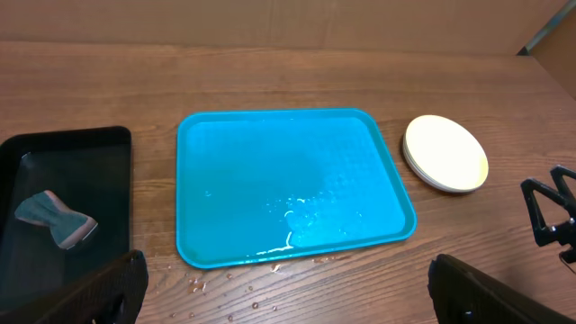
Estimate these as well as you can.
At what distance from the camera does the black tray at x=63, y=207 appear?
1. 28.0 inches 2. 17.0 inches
2.
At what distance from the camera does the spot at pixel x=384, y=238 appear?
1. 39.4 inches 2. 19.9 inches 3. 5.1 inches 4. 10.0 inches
2.
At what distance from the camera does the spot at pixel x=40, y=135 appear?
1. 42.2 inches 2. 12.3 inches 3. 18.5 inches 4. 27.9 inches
3.
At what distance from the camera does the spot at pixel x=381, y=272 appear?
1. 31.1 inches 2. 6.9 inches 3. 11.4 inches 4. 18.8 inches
4.
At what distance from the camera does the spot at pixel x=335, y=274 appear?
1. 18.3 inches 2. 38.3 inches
1.
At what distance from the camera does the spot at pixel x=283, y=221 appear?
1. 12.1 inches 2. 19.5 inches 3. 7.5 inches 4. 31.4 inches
2.
